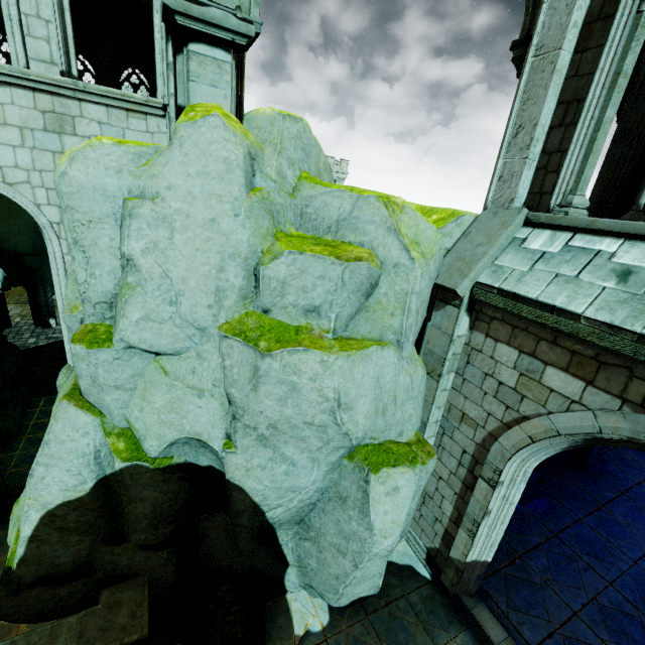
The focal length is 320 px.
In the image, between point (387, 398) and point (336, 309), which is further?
point (387, 398)

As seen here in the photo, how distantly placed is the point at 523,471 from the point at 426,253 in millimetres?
3991

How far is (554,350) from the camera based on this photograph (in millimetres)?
4766

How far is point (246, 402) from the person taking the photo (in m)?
4.49

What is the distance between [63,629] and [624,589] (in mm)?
10978

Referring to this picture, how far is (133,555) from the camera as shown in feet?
18.6

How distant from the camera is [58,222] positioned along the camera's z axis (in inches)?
325

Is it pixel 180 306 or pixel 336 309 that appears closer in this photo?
pixel 336 309

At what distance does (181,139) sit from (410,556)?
9325 millimetres

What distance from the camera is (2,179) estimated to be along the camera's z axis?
7.54 m

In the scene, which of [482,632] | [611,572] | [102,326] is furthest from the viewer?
[611,572]

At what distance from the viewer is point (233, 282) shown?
480 centimetres

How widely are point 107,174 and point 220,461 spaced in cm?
472

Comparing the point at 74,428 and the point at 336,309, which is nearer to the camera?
the point at 336,309

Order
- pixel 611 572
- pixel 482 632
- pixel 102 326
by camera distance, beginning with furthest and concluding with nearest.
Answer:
pixel 611 572, pixel 482 632, pixel 102 326

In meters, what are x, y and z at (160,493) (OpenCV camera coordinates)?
(-2.73, 2.88, 5.44)

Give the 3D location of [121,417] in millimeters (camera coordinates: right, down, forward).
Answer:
(-3351, 1587, 5375)

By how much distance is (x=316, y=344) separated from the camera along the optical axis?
14.0 ft

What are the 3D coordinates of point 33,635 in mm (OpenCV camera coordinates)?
(-4375, 4742, 4887)

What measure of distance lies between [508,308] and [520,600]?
6.27 metres

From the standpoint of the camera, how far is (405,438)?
586 centimetres

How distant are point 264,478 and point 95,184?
16.1 feet

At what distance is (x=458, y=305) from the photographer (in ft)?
19.2
